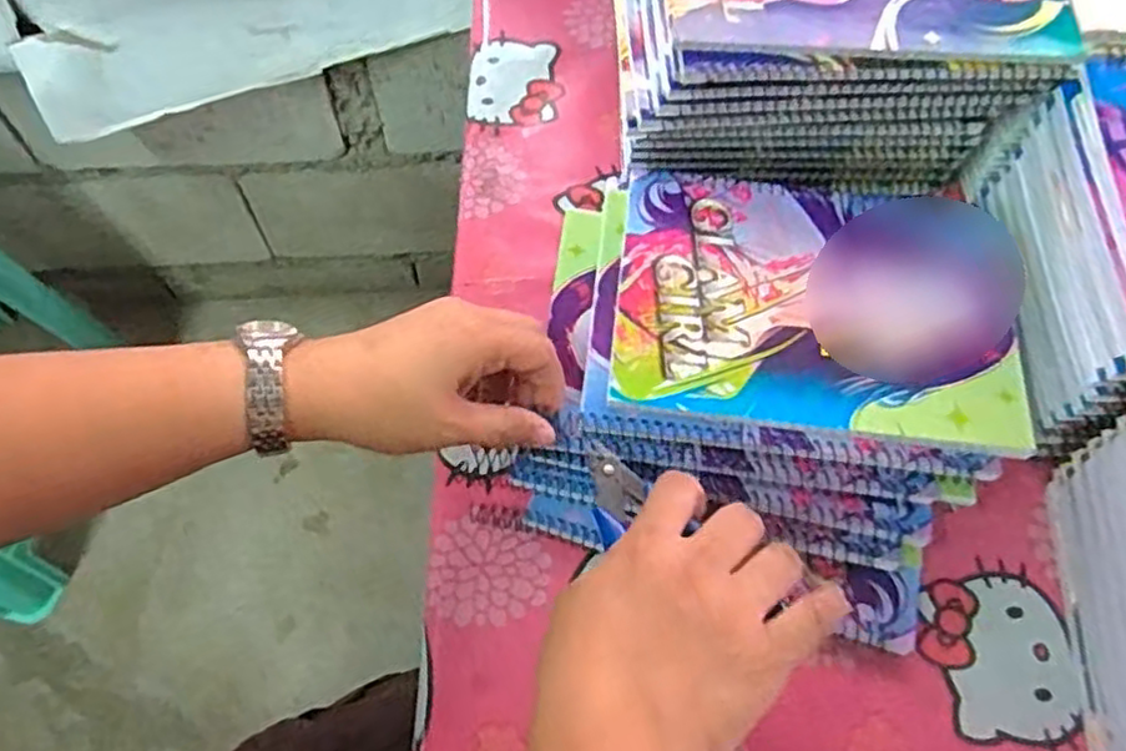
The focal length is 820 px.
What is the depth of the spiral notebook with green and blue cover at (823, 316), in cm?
42.5
